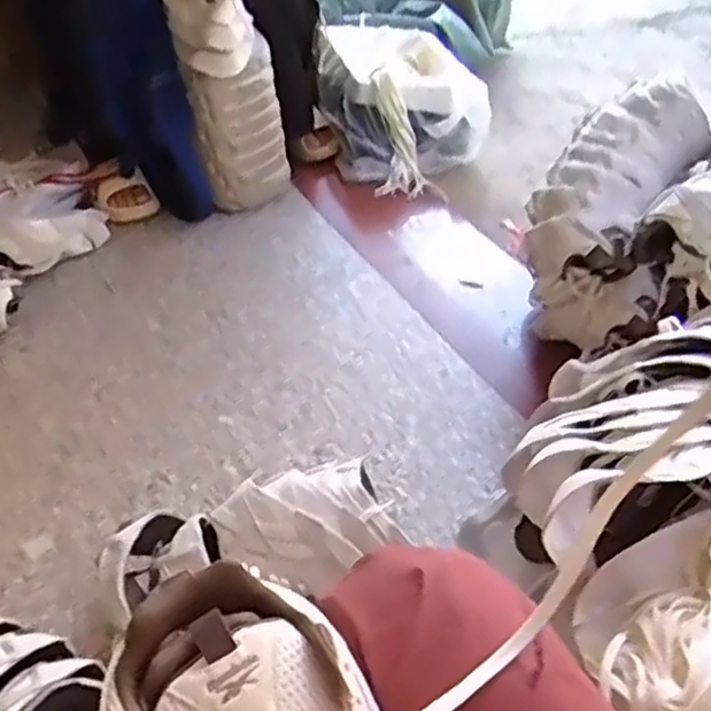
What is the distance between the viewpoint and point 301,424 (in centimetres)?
113.0

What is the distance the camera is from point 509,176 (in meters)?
1.899

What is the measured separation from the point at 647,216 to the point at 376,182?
69.5 centimetres

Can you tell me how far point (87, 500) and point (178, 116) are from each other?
0.691 metres

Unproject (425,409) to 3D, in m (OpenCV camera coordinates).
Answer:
(0.101, 0.077, 1.138)

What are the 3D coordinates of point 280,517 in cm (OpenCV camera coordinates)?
(-7.6, 16.6, 82.7)

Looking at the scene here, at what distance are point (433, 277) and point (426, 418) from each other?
334 mm

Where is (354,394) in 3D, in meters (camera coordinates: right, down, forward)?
(-0.001, 0.057, 1.168)

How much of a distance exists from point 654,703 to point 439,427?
0.574 m

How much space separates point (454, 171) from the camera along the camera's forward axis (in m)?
1.694

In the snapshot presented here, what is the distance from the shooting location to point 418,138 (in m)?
1.598

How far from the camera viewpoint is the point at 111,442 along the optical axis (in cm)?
111.4

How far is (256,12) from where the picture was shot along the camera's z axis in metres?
1.394

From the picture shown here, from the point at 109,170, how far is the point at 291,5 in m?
0.458

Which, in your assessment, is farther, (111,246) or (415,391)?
(111,246)

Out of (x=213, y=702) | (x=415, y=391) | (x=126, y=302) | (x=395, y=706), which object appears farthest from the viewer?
(x=126, y=302)

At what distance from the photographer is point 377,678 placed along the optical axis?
41.0cm

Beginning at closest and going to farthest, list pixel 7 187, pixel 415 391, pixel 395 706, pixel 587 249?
pixel 395 706, pixel 587 249, pixel 415 391, pixel 7 187

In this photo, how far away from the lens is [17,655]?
0.758 metres

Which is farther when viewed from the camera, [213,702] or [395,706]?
[395,706]

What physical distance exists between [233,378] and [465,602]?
0.808m

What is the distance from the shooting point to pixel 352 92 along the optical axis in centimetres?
156.7
